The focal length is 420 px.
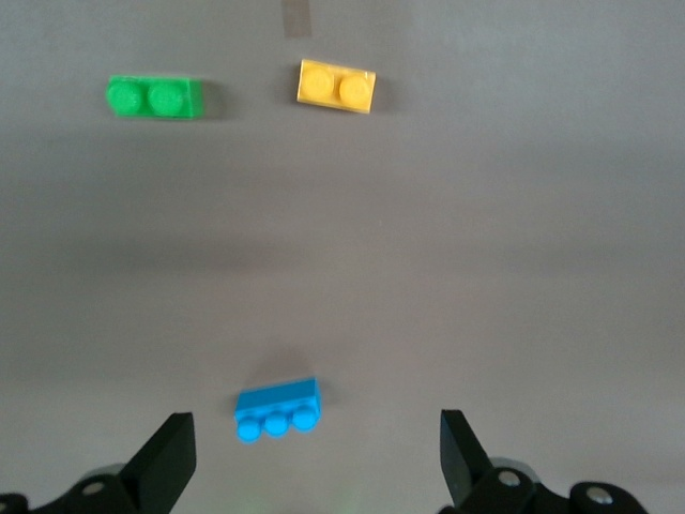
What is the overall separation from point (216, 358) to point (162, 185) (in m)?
0.204

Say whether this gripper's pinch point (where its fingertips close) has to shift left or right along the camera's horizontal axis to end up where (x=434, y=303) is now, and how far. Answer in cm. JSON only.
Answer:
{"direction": "right", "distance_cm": 11.0}

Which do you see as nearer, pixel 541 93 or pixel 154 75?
pixel 154 75

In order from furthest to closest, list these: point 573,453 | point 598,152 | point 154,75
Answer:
point 573,453, point 598,152, point 154,75

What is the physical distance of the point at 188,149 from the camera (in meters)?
0.390

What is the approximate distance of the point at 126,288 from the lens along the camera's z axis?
440mm

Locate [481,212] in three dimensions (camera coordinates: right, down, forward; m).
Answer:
(0.141, -0.051, 0.433)

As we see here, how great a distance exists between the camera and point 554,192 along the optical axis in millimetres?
429

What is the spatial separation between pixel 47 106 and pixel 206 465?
453mm

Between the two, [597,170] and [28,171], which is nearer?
[28,171]

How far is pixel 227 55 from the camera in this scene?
0.361m

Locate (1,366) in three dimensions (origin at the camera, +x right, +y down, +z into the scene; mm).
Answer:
(-390, 119, 467)

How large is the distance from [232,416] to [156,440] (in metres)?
0.421

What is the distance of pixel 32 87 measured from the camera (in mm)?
360

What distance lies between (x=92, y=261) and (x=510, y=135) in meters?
0.441

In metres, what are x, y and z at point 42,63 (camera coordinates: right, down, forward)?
(-0.261, -0.170, 0.354)

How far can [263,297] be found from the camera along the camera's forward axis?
0.455 meters

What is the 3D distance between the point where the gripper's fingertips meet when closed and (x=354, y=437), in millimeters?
416

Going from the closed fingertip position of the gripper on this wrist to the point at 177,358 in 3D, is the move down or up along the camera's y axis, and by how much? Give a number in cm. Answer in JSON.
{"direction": "down", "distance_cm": 4.9}

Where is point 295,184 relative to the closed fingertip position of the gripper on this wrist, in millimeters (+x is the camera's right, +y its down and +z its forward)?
(-39, -138, 245)

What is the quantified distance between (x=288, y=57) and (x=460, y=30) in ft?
0.508

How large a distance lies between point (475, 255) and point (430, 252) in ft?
0.165

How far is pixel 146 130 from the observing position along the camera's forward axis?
380 mm

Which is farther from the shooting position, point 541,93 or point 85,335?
point 85,335

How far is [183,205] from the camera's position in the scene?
0.410m

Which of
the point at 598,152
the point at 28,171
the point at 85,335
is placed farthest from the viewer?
the point at 85,335

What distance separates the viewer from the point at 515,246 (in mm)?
451
